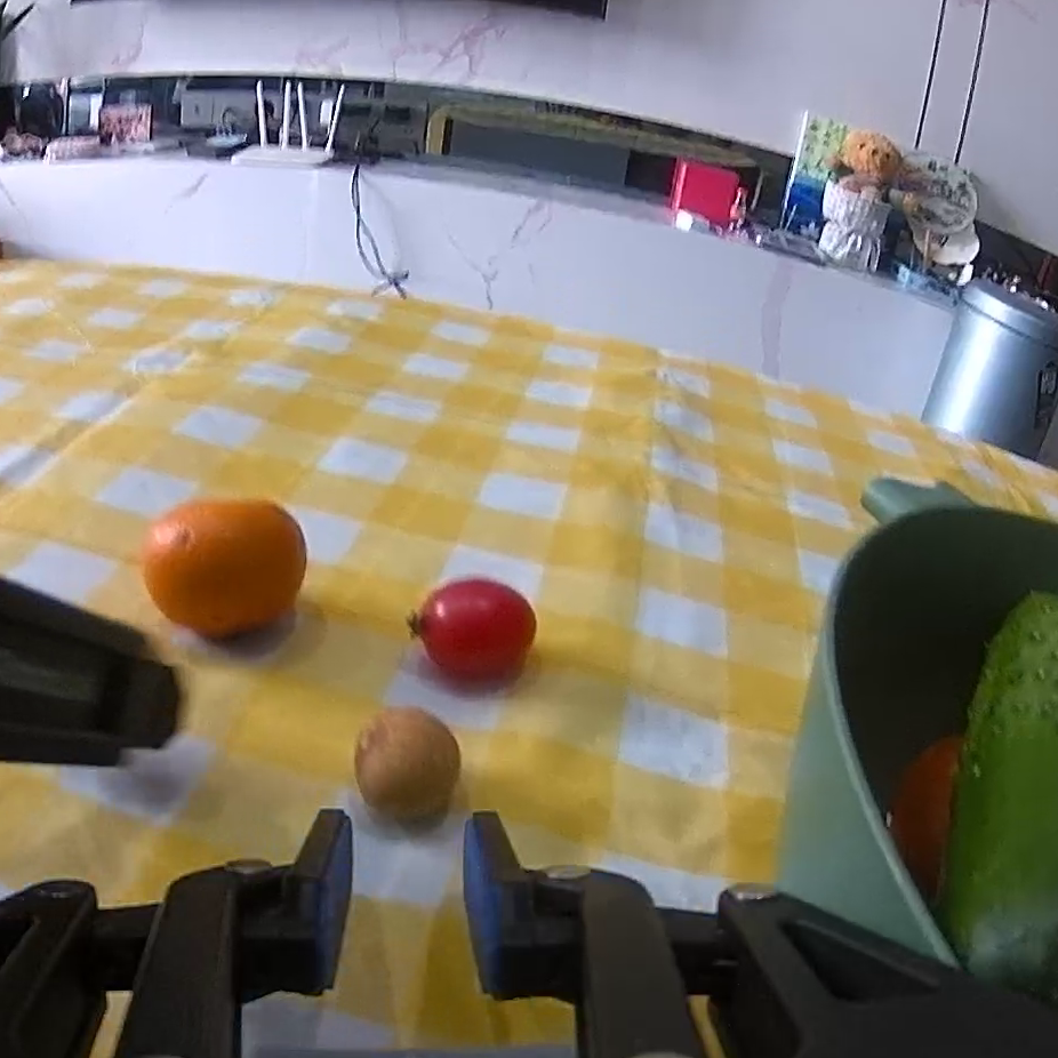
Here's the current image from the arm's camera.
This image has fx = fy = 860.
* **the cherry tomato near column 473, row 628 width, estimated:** 3.0 cm
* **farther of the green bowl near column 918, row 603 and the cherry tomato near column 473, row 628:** the cherry tomato
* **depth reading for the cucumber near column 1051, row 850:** 8.3 cm
